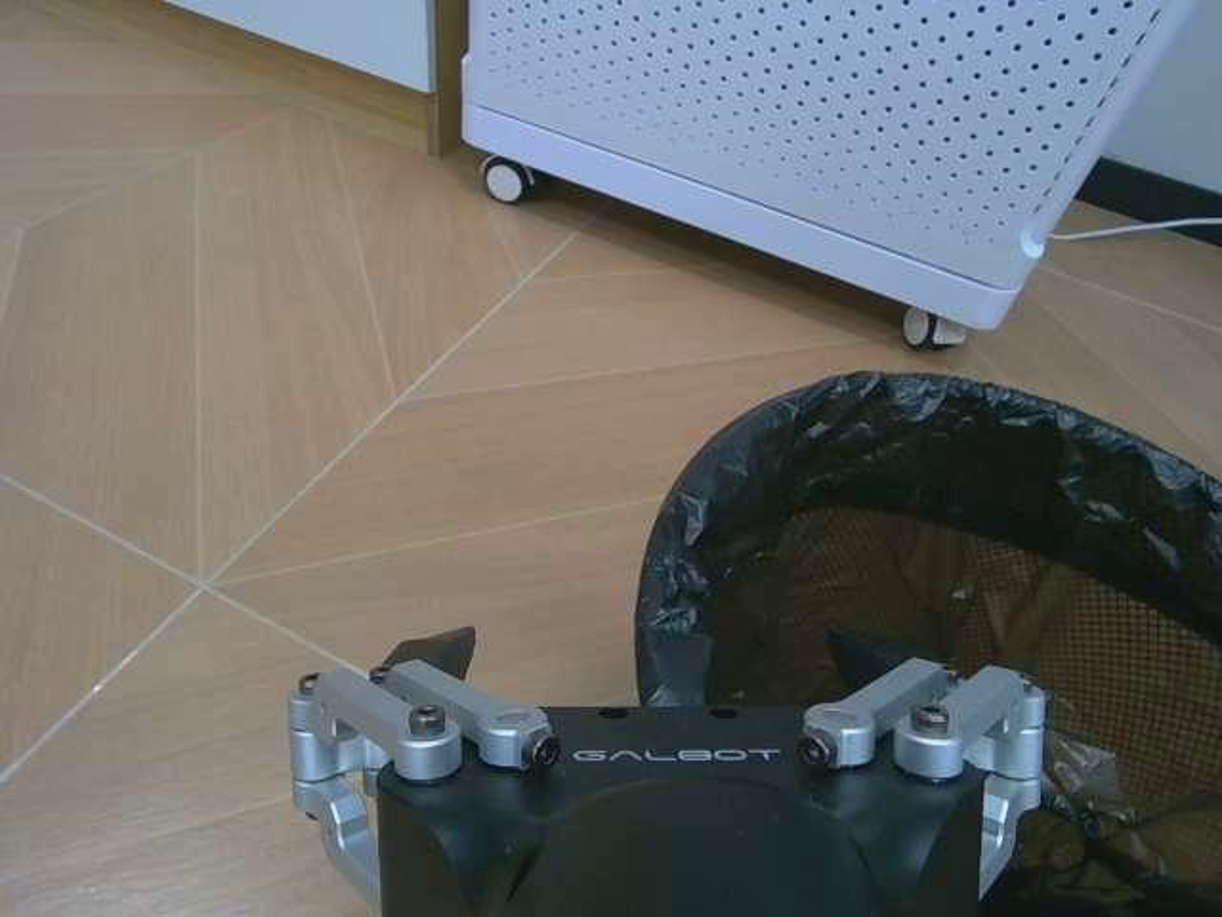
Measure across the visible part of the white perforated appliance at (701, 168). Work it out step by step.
Real span ≈ 55.8 cm
Edges: (485, 168), (1089, 168)
Span in pixels = 1089 - 485 = 604 px
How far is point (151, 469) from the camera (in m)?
0.527
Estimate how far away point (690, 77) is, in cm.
64.5
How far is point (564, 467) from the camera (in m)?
0.580
